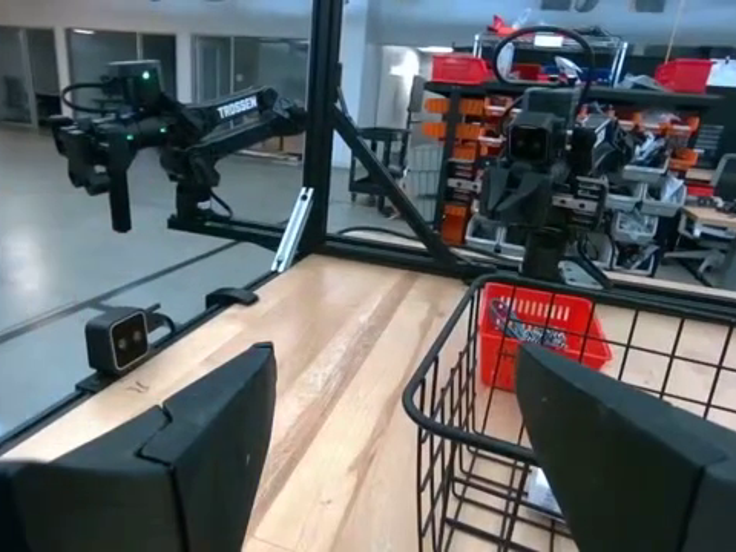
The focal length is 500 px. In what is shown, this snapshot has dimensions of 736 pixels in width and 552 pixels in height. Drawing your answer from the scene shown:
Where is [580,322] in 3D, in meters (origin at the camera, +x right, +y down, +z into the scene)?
(0.230, 0.051, 0.546)

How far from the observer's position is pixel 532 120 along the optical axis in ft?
1.855

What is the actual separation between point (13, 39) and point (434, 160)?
14.272 ft

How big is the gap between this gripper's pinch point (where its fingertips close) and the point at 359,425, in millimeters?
304

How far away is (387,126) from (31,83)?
345.6cm

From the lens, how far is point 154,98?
0.739 meters

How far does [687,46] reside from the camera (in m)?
4.161

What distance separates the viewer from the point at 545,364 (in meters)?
0.092

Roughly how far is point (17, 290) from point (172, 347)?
2439mm

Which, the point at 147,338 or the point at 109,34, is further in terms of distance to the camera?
the point at 109,34

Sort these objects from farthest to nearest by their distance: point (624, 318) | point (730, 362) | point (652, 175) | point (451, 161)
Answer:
point (451, 161) → point (652, 175) → point (624, 318) → point (730, 362)

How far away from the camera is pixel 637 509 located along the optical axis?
0.224 feet

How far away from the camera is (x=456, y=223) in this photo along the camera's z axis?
2.718m

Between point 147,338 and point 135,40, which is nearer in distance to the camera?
point 147,338

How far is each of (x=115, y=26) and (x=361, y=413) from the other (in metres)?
5.298

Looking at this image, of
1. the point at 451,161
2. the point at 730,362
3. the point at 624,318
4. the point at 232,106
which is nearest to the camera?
the point at 730,362

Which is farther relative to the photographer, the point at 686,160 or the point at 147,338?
the point at 686,160

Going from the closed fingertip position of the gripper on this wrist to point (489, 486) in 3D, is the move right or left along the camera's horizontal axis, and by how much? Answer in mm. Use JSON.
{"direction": "right", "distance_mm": 79}

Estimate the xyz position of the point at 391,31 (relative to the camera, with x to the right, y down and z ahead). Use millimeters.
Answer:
(218, -2303, 4663)

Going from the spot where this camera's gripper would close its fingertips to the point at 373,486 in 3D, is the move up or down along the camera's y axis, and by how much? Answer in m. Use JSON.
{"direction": "down", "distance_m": 0.124}

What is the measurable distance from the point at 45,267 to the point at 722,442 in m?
3.220

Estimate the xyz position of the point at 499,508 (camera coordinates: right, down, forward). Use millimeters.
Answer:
(87, 154, 330)

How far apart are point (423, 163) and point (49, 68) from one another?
398.9cm

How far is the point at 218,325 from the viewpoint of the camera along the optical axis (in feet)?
1.746

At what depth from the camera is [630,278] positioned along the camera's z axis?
79.4 centimetres

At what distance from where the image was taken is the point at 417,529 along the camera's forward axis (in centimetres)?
30.3

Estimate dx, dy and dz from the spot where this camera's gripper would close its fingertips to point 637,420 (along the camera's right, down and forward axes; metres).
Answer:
(0.031, 0.001, -0.040)
